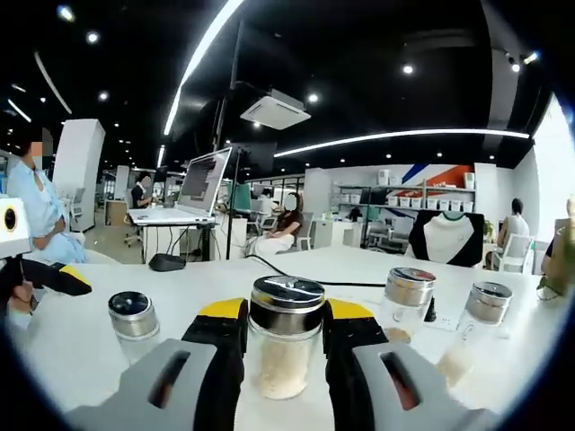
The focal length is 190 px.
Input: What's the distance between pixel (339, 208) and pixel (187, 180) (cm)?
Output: about 517.8 cm
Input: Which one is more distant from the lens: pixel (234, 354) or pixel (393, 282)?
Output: pixel (393, 282)
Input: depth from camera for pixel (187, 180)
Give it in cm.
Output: about 74.3 cm
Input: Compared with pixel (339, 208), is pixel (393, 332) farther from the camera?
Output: no
